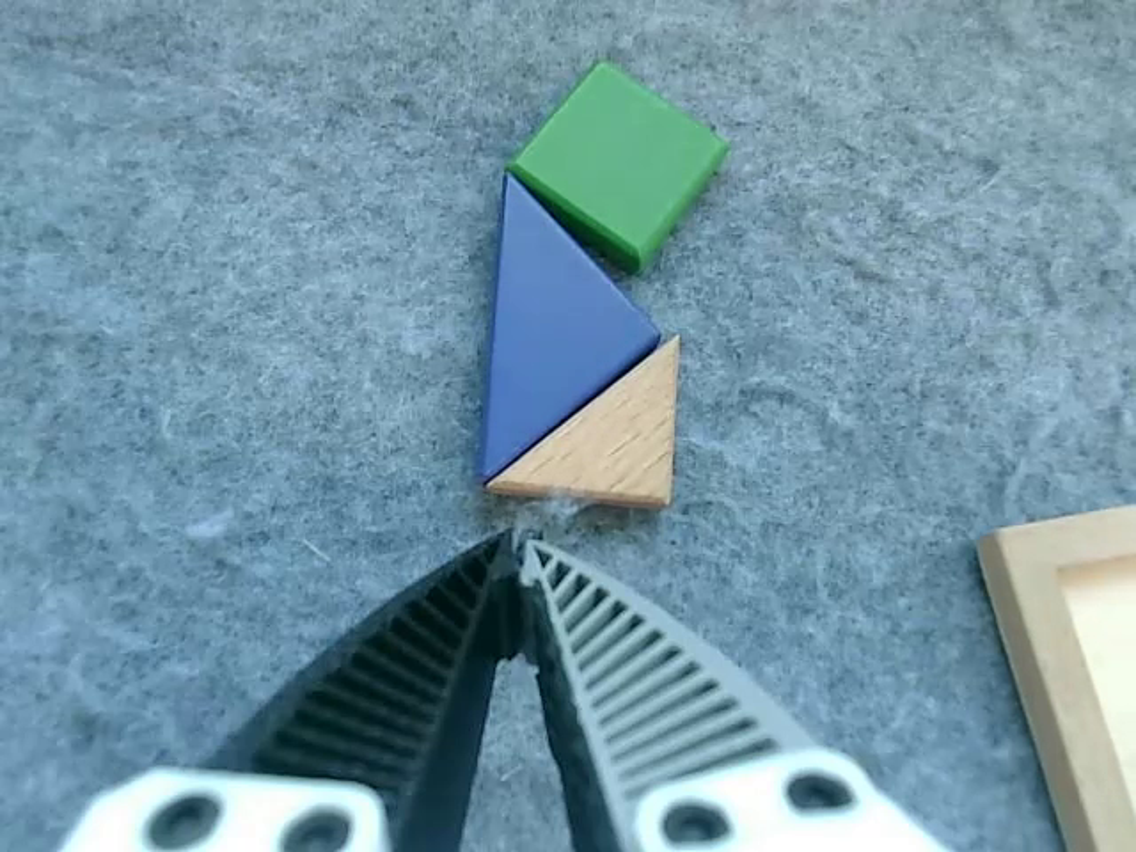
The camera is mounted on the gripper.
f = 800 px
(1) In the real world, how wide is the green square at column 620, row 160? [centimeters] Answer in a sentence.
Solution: To fit around the green square at column 620, row 160, the fingers should spread 3.2 cm.
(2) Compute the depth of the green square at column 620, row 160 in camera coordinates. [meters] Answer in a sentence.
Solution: Along the camera's viewing axis, the green square at column 620, row 160 is 0.160 m out.
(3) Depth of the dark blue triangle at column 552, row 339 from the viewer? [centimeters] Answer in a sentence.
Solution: The depth of the dark blue triangle at column 552, row 339 is 15.1 cm.
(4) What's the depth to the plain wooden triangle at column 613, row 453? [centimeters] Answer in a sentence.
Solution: The range from the camera to the plain wooden triangle at column 613, row 453 is 14.5 cm.
